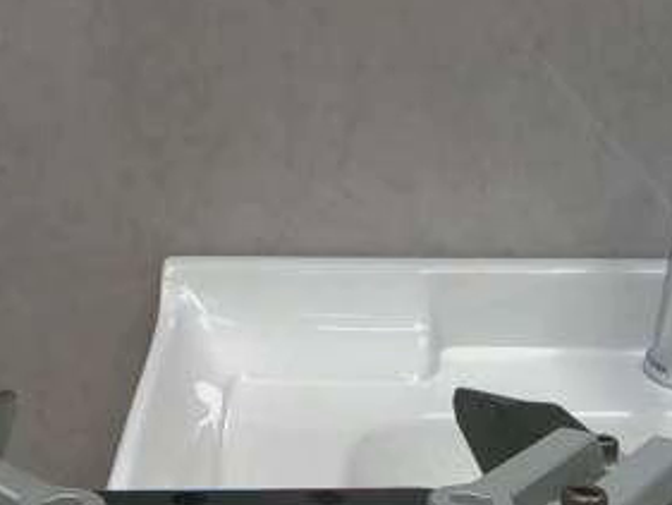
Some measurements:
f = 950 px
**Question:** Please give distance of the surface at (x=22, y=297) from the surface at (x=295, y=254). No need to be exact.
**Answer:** ~23 centimeters

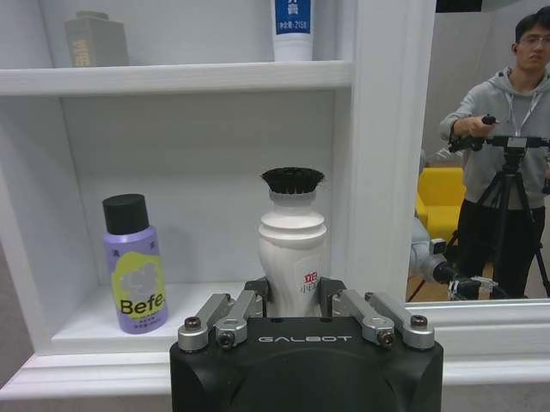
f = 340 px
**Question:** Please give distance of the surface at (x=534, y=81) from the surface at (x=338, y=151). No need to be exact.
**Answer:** ~178 centimeters

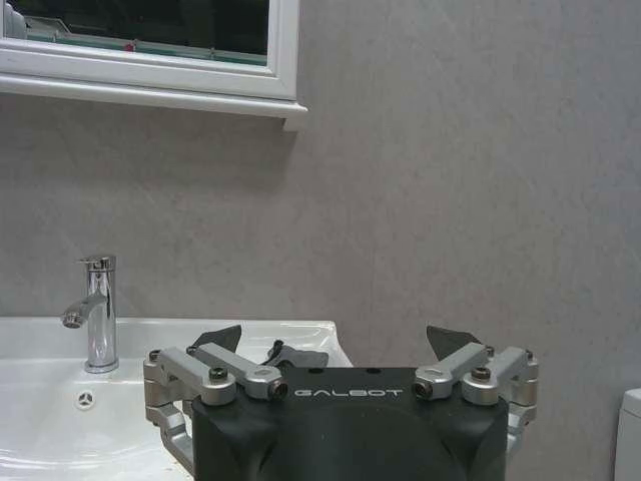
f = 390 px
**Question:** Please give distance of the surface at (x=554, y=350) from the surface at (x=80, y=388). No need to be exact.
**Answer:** ~91 centimeters

